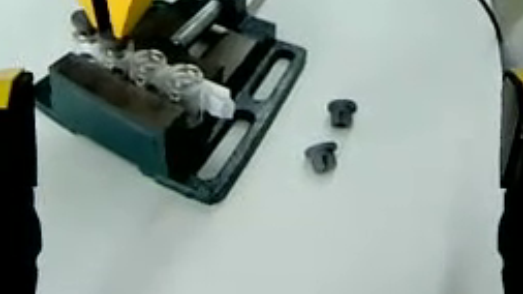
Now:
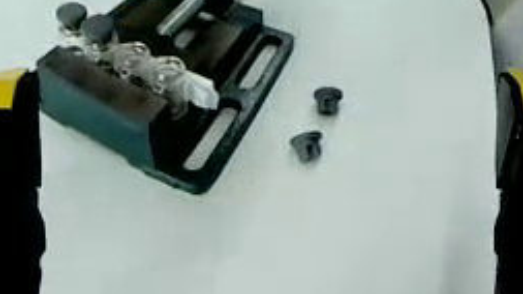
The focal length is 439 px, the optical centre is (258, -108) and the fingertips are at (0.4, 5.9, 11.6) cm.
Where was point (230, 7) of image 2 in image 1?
[243, 19]
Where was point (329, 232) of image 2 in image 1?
[343, 241]
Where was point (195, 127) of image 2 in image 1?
[209, 136]
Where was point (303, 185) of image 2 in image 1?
[316, 195]
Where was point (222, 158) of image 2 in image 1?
[236, 168]
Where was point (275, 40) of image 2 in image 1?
[288, 54]
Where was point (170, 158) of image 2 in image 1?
[184, 167]
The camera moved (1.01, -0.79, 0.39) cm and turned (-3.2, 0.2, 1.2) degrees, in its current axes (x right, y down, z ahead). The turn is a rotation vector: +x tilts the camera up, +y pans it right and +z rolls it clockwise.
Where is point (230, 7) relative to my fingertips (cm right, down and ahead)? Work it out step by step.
Match in image 1: (243, 19)
Lens distortion: small
Corrected for the turn = (243, 19) rotated by (3.2, -0.2, -1.2) degrees = (244, -7)
Parallax in x = 244 − 230 = 14 px
Pixels from centre = 244 − 258 = -14 px
Depth = (focal length × move right − pixels from centre × move ahead) ÷ parallax = (439 × 1.01 − (-14) × 0.39) ÷ 14 = (443.39 − (-5.46)) ÷ 14 = 448.85 ÷ 14 = 32.1 cm
Right of the camera ≈ -2.1 cm
Down from the camera ≈ 8.6 cm
From the fingertips = (right, down, depth) − fingertips = (-2.1, 8.6, 32.1) − (0.4, 5.9, 11.6) = (-2.5, 2.7, 20.5) cm
Between the fingers? no
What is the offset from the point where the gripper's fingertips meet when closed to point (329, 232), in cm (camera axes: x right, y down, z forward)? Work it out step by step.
Match in image 1: (343, 241)
Lens distortion: too large to triangulate
Depth by eye ≈ 17.4 cm
Right of the camera ≈ 3.7 cm
Down from the camera ≈ 17.6 cm
From the fingertips = (right, down, depth) − fingertips = (3.7, 17.6, 17.4) − (0.4, 5.9, 11.6) = (3.3, 11.7, 5.8) cm
Between the fingers? no
